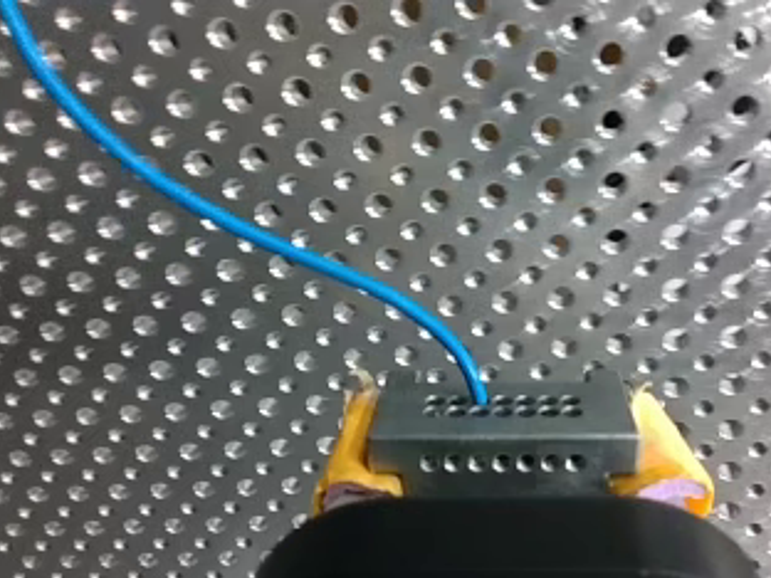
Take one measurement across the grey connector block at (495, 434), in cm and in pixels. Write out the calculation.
True size ≈ 4.0 cm
Edge pixels: (371, 436), (636, 432)
Size in the image = √((636 - 371)² + (436 - 432)²) = 265 px
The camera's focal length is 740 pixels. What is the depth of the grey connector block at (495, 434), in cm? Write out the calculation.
Distance = focal length × true size / size in the image = 740 × 4.0 / 265 = 11.2 cm
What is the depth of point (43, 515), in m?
0.34
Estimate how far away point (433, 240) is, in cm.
26.2
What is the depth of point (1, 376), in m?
0.31
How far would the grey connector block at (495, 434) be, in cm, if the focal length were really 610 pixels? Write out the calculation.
Distance = focal length × true size / size in the image = 610 × 4.0 / 265 = 9.2 cm
